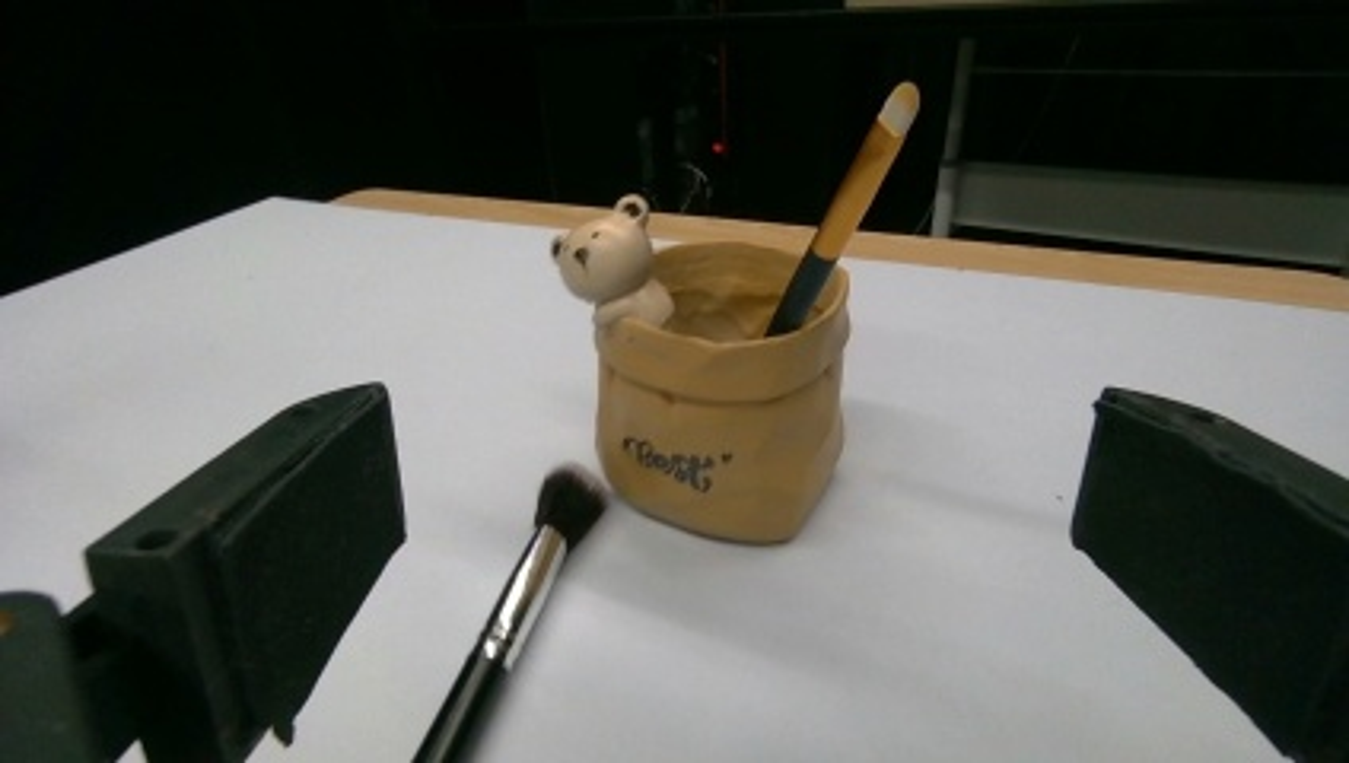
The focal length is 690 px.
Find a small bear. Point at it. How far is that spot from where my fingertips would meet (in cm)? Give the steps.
Where the fingertips would meet: at (727, 421), depth ≈ 11.2 cm
Small bear: at (602, 252), depth ≈ 19.0 cm
Forward = object depth − fingertip depth = 19.0 − 11.2 = 7.8 cm
Right of the fingertips ≈ -2.8 cm
Down from the fingertips ≈ -4.2 cm
Straight-line distance = √(forward² + right² + down²) = √(7.8² + (-2.8)² + (-4.2)²) = 9.3 cm
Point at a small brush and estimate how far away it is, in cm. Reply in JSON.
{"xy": [574, 500], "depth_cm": 22.9}
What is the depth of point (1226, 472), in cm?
6.8
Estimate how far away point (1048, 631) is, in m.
0.187
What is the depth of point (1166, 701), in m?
0.168
